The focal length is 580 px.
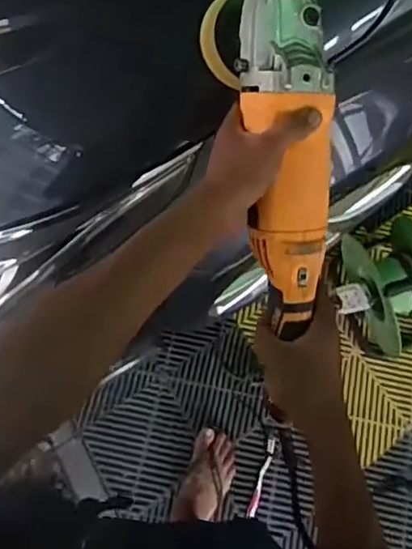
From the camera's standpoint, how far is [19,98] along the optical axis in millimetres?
1450

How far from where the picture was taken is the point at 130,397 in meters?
1.401

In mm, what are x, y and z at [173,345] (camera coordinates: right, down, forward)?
(-67, 143, 1407)

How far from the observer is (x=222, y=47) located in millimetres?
519

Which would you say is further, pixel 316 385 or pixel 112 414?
pixel 112 414

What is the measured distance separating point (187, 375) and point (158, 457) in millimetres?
166

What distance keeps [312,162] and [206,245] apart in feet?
0.366

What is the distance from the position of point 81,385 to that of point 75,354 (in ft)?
0.067

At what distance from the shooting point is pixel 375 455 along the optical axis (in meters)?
1.367

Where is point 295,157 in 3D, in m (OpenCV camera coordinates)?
(0.075, -0.098, 0.477)

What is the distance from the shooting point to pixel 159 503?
4.427 ft

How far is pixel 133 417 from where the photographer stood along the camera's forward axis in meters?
1.397

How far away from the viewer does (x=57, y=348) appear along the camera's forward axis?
42.2cm

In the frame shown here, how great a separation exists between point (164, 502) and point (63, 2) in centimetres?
115.8

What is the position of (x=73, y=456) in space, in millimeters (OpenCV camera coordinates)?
(-267, 352, 1376)

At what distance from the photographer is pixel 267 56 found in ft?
1.528

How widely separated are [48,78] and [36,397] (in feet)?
3.894

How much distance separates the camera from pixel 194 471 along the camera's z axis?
4.365 feet

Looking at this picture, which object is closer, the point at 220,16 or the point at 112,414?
the point at 220,16

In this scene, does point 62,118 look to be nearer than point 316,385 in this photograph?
No

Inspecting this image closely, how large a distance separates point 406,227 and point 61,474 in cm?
87.4
